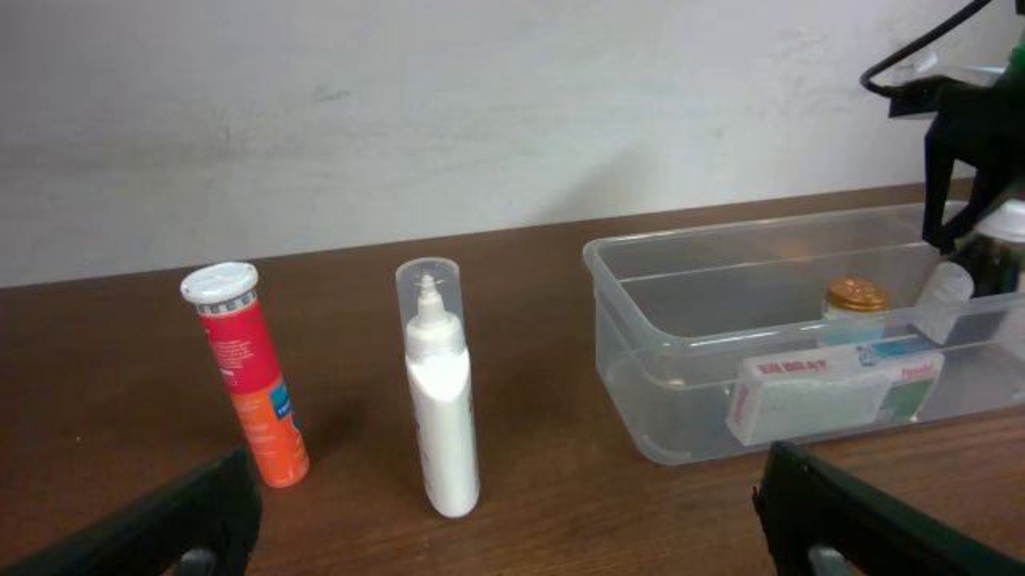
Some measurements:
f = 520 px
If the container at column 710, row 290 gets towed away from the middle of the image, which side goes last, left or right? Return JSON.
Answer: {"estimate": "left"}
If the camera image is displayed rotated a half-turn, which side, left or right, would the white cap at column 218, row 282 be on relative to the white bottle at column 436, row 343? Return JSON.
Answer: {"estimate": "right"}
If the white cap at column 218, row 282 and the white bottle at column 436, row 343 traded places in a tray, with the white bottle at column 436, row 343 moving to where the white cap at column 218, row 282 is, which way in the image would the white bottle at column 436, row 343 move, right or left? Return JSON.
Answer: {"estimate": "left"}
